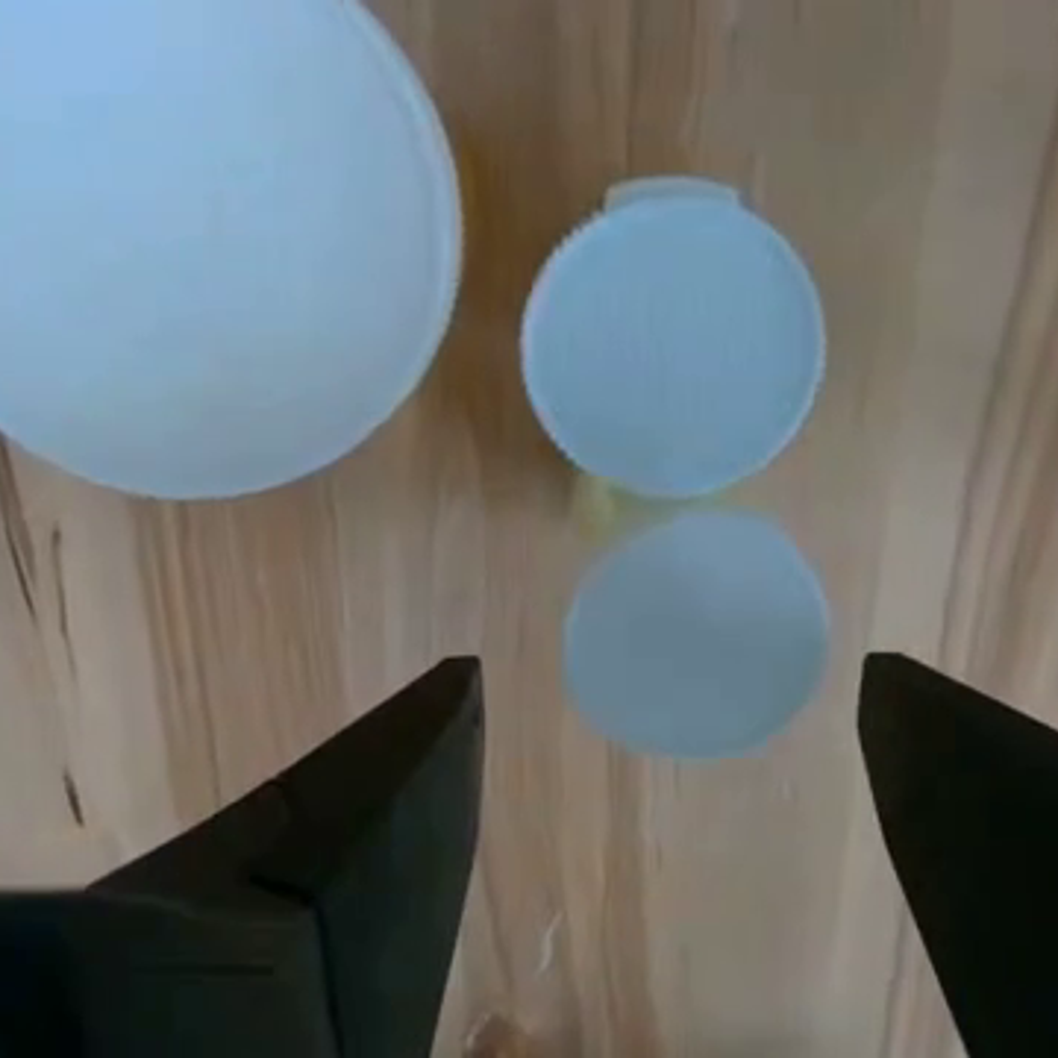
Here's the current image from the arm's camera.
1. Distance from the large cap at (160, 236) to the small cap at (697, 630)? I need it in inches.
2.2 inches
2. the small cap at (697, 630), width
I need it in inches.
1.0 inches
